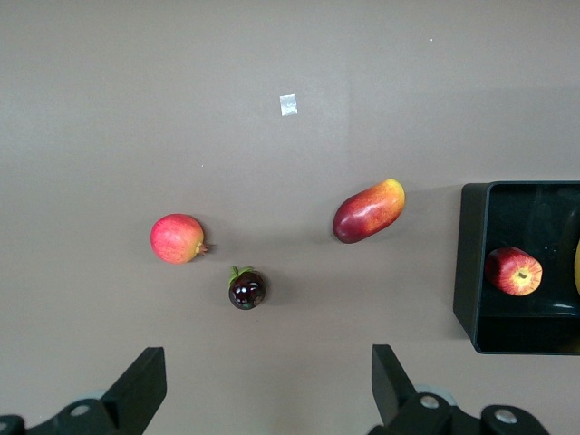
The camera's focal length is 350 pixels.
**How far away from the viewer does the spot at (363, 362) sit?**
603 mm.

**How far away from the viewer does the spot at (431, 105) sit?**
523 mm.

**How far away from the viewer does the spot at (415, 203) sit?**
551 mm.

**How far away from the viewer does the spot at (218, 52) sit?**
526 mm.

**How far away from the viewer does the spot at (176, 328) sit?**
612 mm.

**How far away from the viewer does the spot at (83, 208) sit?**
582 mm.

